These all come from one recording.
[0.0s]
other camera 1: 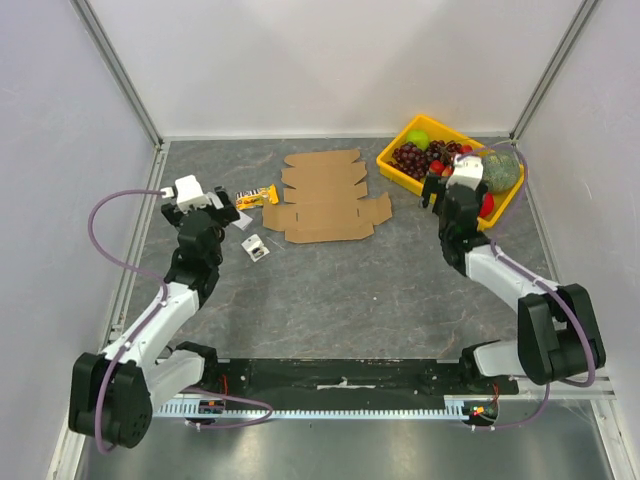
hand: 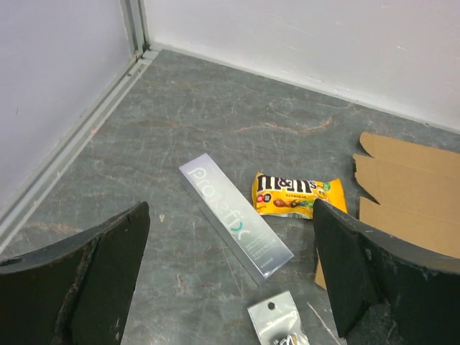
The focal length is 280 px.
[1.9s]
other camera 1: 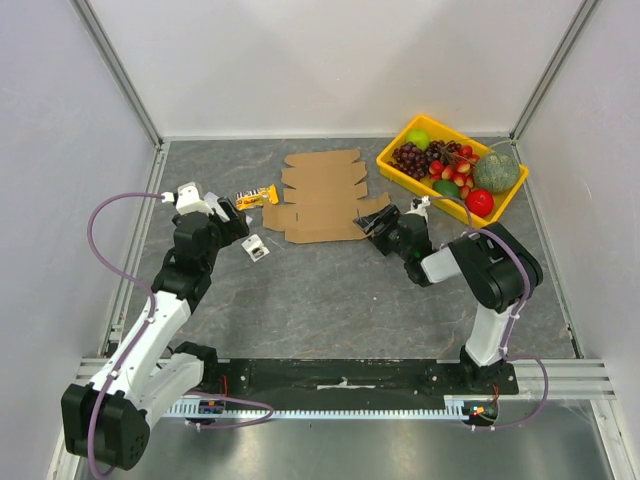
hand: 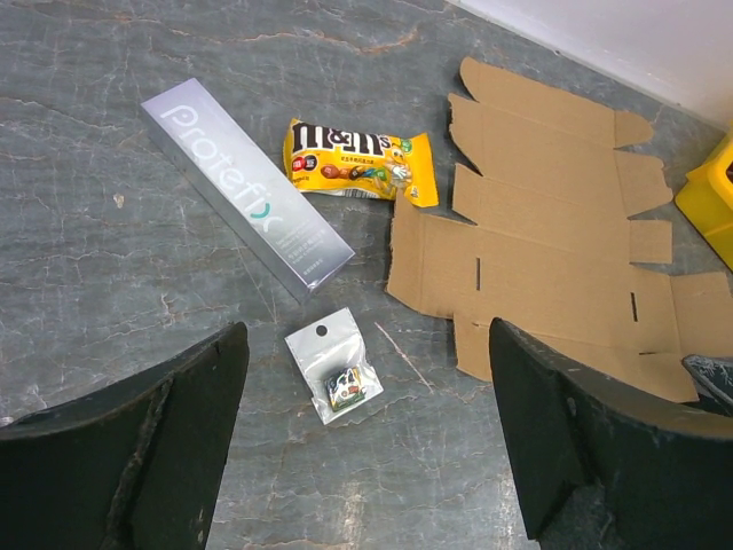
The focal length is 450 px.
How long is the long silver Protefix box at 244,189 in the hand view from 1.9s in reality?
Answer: 16.7 cm
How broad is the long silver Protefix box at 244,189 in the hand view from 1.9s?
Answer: 5.2 cm
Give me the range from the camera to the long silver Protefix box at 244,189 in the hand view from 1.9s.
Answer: 30.0 cm
